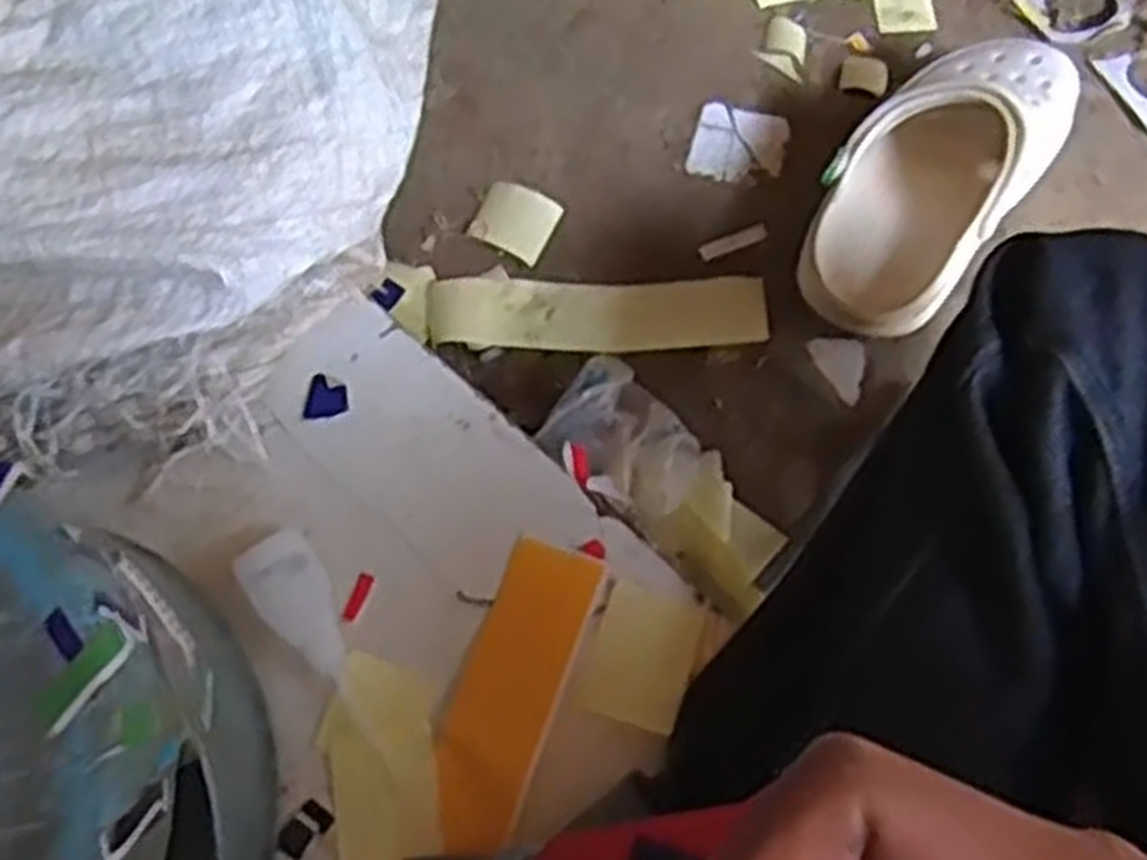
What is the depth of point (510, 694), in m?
0.49
